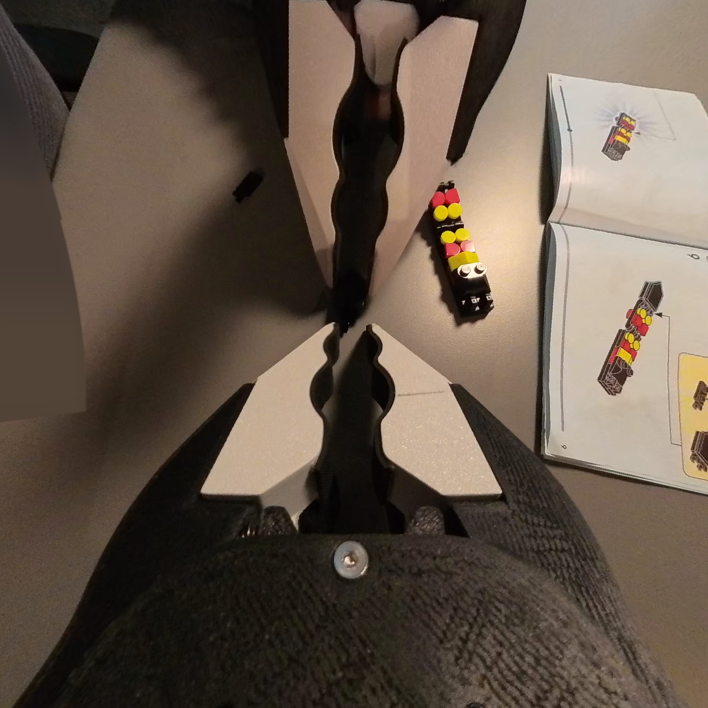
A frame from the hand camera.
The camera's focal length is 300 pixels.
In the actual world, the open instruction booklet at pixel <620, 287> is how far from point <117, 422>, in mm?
265 mm.

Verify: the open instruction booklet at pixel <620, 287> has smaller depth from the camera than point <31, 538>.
No.

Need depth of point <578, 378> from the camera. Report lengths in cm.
14.7 cm.

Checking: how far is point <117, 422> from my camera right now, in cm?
14.2 cm.

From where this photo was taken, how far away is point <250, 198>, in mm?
181 mm.

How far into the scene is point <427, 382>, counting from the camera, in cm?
9.7 cm.

